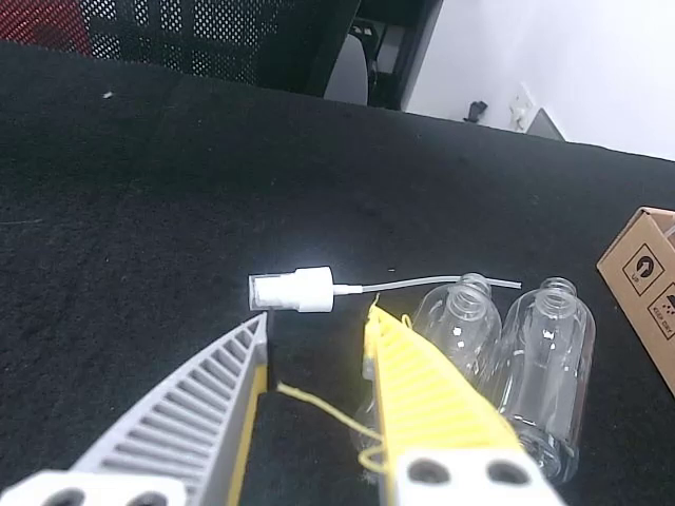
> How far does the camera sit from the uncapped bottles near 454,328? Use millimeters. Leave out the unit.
222
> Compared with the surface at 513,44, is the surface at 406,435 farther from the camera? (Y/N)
N
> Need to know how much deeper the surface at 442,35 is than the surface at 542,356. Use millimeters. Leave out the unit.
1785
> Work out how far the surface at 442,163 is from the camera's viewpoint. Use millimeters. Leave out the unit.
393
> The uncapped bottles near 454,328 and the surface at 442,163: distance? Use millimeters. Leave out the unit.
204
